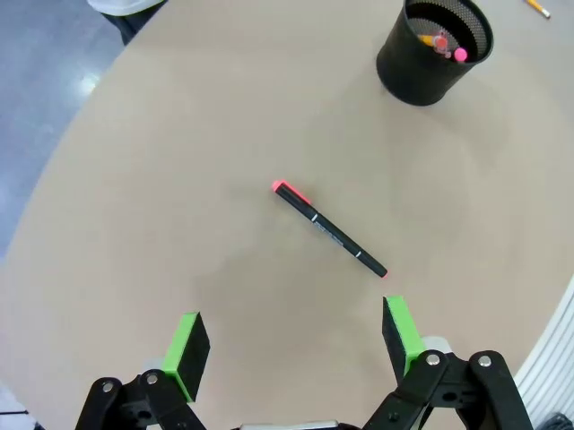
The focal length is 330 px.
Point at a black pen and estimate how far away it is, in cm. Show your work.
Location: (329, 229)
Edges: (274, 182), (386, 273)
Span in the image = √((386 − 274)² + (273 − 182)²) = 144 px
Actual span ≈ 13.5 cm
Depth = focal length × actual span ÷ span in the image = 330 × 13.5 ÷ 144 = 30.9 cm
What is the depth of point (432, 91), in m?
0.27
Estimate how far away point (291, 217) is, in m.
0.30
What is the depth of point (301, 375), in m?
0.30
